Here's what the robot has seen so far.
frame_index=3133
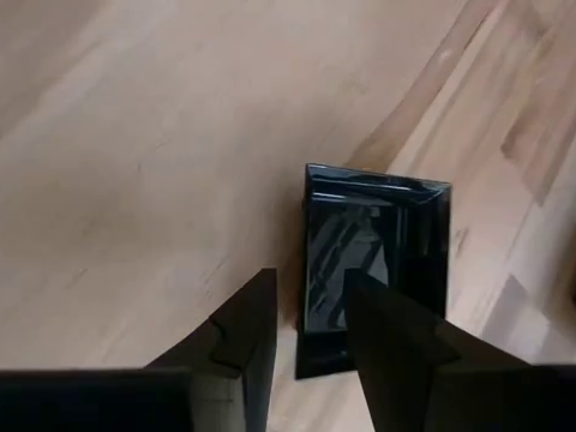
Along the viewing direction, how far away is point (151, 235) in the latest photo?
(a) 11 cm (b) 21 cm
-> a
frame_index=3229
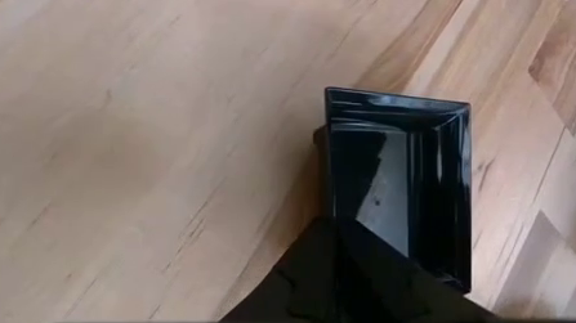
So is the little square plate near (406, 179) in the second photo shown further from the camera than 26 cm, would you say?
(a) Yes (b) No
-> b
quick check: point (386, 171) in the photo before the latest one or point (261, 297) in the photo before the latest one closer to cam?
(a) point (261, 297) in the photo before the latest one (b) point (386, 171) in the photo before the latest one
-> a
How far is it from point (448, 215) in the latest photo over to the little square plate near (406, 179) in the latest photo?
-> 2 cm
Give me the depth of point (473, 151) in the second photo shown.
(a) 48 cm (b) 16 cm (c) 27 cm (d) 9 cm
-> b
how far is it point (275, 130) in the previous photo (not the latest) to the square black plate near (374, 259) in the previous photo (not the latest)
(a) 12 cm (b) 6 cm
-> b
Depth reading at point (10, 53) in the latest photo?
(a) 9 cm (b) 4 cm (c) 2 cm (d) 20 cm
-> a
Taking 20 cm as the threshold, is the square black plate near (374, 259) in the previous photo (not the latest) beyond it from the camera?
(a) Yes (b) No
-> b
